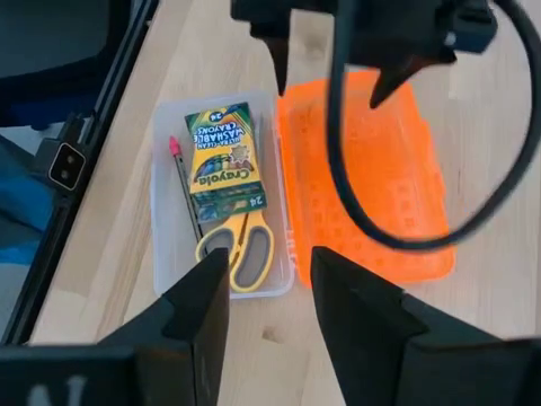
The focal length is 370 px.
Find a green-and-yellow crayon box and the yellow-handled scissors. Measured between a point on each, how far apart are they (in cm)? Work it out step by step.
Green-and-yellow crayon box: at (224, 182), depth ≈ 36.4 cm
Yellow-handled scissors: at (245, 224), depth ≈ 37.6 cm
Offset across the image ≈ 4.7 cm
Depth offset = 37.6 − 36.4 = 1.2 cm
Total distance = √(offset across the image² + depth offset²) = √(4.7² + 1.2²) = 4.9 cm
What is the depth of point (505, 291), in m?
0.34
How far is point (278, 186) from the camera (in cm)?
39.2
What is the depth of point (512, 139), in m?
0.38
